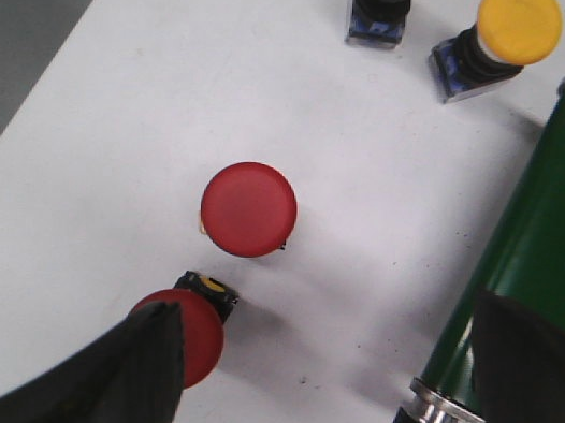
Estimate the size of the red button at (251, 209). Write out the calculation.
Physical size ≈ 3.8 cm
Edge pixels: (201, 209), (297, 209)
Size in pixels = 297 - 201 = 96 px
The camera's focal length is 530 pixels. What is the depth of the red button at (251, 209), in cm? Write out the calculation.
Depth = focal length · physical size / size in pixels = 530 · 3.8 / 96 = 21.0 cm
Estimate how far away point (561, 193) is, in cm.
23.1
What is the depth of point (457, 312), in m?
0.231
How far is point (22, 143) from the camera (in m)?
0.275
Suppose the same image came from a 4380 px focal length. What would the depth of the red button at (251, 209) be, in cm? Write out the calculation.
Depth = focal length · physical size / size in pixels = 4380 · 3.8 / 96 = 173.4 cm
